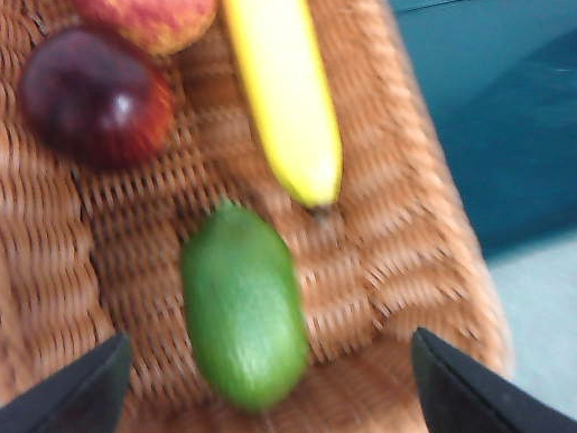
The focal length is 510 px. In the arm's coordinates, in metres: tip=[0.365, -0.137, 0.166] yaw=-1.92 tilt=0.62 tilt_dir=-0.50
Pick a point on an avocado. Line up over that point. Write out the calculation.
Avocado: at (243, 309)
Going straight down, the gripper lands at: (255, 348)
Error right in the image ≈ -0.005 m
Error up in the image ≈ 0.015 m
Image right, in the arm's axes = (cos(yaw), sin(yaw)) = (cos(-1.92), sin(-1.92)) = (-0.342, -0.940)
Image up, in the arm's axes = (-sin(yaw), cos(yaw)) = (0.940, -0.342)
Move = error right · image right + error up · image up = -0.005 · (-0.342, -0.940) + 0.015 · (0.940, -0.342) = (0.016, 0.000) m
Goal = tip + move = (0.365, -0.137) + (0.016, 0.000) = (0.381, -0.137) m
Length of the move = √(0.016² + 0.000²) = 0.016 m
Lined up before moving (within 0.02 m)? 0.016 < 0.02, so yes
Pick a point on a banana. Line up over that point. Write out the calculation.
Banana: at (278, 71)
Going straight down, the gripper lands at: (255, 348)
Error right in the image ≈ 0.012 m
Error up in the image ≈ 0.126 m
Image right, in the arm's axes = (cos(yaw), sin(yaw)) = (cos(-1.92), sin(-1.92)) = (-0.342, -0.940)
Image up, in the arm's axes = (-sin(yaw), cos(yaw)) = (0.940, -0.342)
Move = error right · image right + error up · image up = 0.012 · (-0.342, -0.940) + 0.126 · (0.940, -0.342) = (0.114, -0.054) m
Goal = tip + move = (0.365, -0.137) + (0.114, -0.054) = (0.479, -0.191) m
Length of the move = √(0.114² + (-0.054)²) = 0.126 m
Lined up before moving (within 0.02 m)? 0.126 ≥ 0.02, so no
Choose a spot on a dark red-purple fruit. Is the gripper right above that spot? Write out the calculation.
Dark red-purple fruit: at (100, 94)
Going straight down, the gripper lands at: (255, 348)
Error right in the image ≈ -0.063 m
Error up in the image ≈ 0.100 m
Image right, in the arm's axes = (cos(yaw), sin(yaw)) = (cos(-1.92), sin(-1.92)) = (-0.342, -0.940)
Image up, in the arm's axes = (-sin(yaw), cos(yaw)) = (0.940, -0.342)
Move = error right · image right + error up · image up = -0.063 · (-0.342, -0.940) + 0.100 · (0.940, -0.342) = (0.116, 0.025) m
Goal = tip + move = (0.365, -0.137) + (0.116, 0.025) = (0.481, -0.112) m
Length of the move = √(0.116² + 0.025²) = 0.119 m
Lined up (within 0.02 m)? 0.119 ≥ 0.02, so no
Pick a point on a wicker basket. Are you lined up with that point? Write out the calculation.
Wicker basket: at (389, 233)
Going straight down, the gripper lands at: (255, 348)
Error right in the image ≈ 0.067 m
Error up in the image ≈ 0.053 m
Image right, in the arm's axes = (cos(yaw), sin(yaw)) = (cos(-1.92), sin(-1.92)) = (-0.342, -0.940)
Image up, in the arm's axes = (-sin(yaw), cos(yaw)) = (0.940, -0.342)
Move = error right · image right + error up · image up = 0.067 · (-0.342, -0.940) + 0.053 · (0.940, -0.342) = (0.027, -0.081) m
Goal = tip + move = (0.365, -0.137) + (0.027, -0.081) = (0.392, -0.218) m
Length of the move = √(0.027² + (-0.081)²) = 0.085 m
Lined up (within 0.02 m)? 0.085 ≥ 0.02, so no
